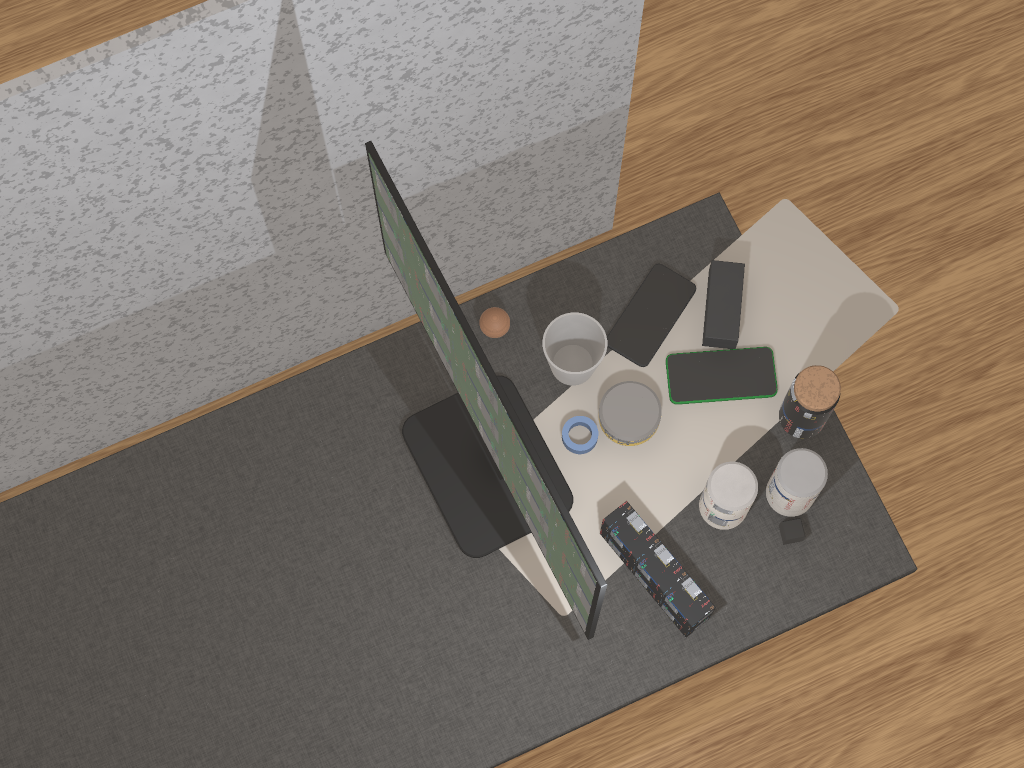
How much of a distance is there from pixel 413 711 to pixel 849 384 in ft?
4.28

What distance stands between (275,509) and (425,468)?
21.1 centimetres

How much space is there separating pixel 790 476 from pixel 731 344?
0.791ft

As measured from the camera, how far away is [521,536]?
2.57 metres

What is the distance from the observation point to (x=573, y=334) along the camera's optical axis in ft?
8.60

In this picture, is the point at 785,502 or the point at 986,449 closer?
the point at 785,502

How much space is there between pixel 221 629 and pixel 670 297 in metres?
0.77

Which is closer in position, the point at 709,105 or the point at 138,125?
the point at 138,125

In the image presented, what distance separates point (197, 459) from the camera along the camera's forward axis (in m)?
2.61

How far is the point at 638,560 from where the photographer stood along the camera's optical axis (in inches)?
97.47

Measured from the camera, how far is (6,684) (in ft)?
8.27

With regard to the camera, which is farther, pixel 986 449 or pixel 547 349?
pixel 986 449

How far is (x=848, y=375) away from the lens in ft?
11.46

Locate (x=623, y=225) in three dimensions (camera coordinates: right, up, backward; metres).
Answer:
(0.209, 0.297, -3.577)

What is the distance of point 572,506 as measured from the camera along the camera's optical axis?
8.491 ft

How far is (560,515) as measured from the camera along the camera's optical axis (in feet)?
6.83

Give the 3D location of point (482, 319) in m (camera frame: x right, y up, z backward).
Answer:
(-0.041, 0.089, -2.629)
